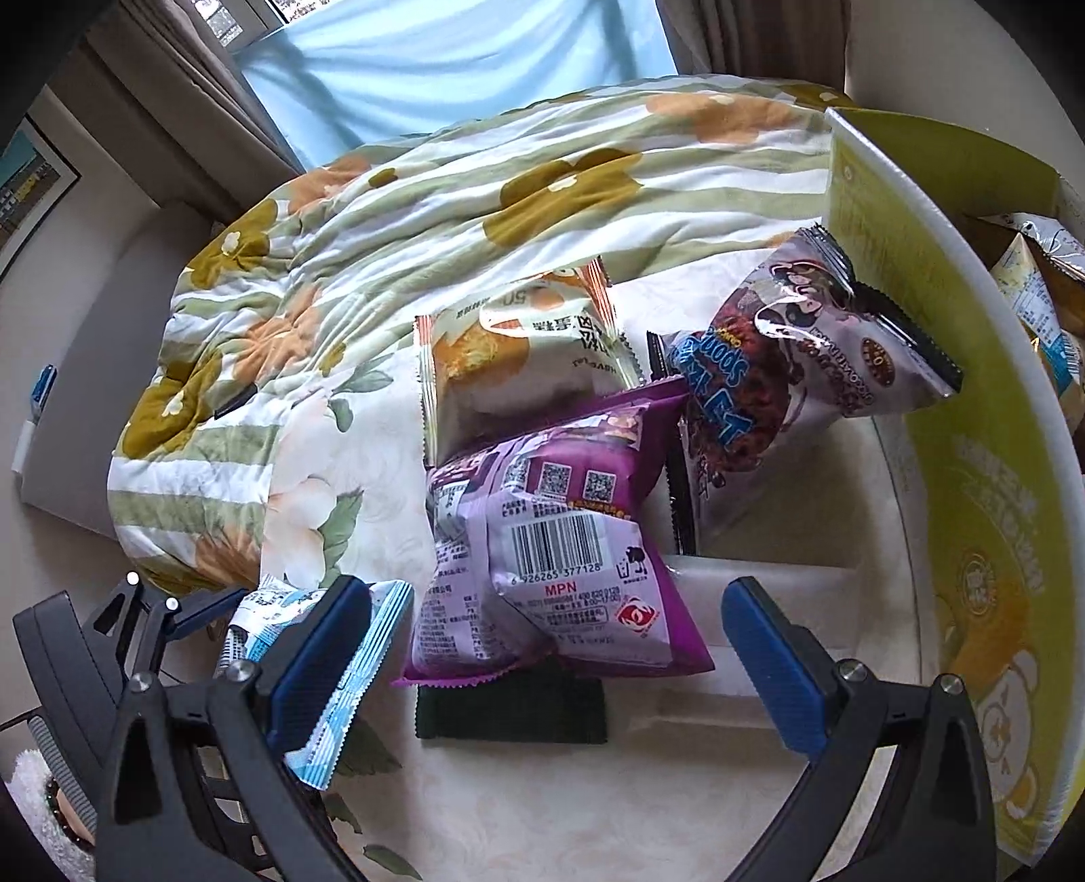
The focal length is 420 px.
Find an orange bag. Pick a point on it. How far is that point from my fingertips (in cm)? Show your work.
Where the fingertips would meet: pixel (547, 576), depth ≈ 12.9 cm
Orange bag: pixel (522, 353), depth ≈ 18.0 cm
Ahead = object depth − fingertip depth = 18.0 − 12.9 = 5.1 cm
Right of the fingertips ≈ -1.1 cm
Down from the fingertips ≈ -8.4 cm
Distance = √(ahead² + right² + down²) = √(5.1² + (-1.1)² + (-8.4)²) = 9.9 cm
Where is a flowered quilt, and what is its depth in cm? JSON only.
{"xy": [421, 217], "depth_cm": 66.7}
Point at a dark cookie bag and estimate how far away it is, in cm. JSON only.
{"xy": [801, 359], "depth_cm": 11.8}
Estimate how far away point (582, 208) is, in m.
0.544
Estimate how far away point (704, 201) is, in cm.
48.7
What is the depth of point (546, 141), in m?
0.633
